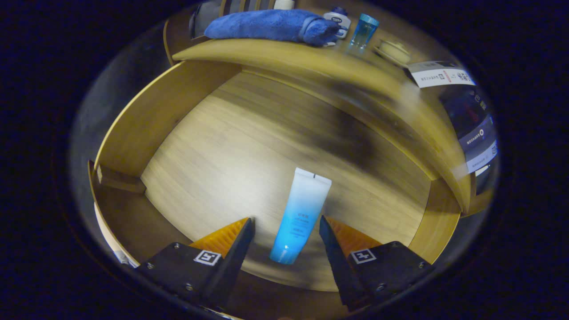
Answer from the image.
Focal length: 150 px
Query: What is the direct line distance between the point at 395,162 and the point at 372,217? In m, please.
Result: 0.112
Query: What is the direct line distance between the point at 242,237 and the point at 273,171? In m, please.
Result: 0.098
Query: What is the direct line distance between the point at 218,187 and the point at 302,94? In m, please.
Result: 0.214
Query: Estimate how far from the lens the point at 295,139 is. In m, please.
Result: 0.197
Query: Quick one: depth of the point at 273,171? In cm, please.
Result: 18.1
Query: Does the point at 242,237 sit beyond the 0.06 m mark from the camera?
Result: yes
